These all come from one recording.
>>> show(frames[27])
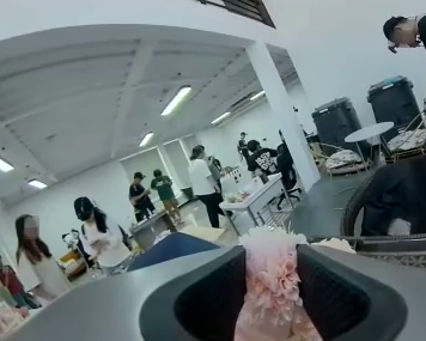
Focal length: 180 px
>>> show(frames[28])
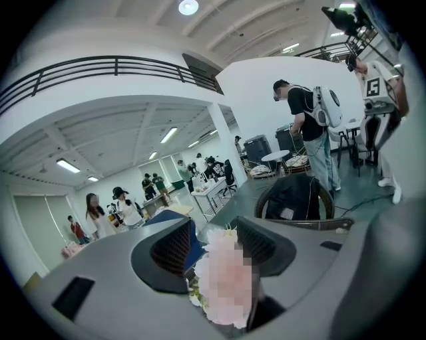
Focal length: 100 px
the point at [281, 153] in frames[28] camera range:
152 cm
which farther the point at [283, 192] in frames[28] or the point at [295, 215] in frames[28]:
The point at [283, 192] in frames[28]
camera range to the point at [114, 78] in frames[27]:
241 cm
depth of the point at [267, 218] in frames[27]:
252 cm
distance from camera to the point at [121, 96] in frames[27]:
300 cm
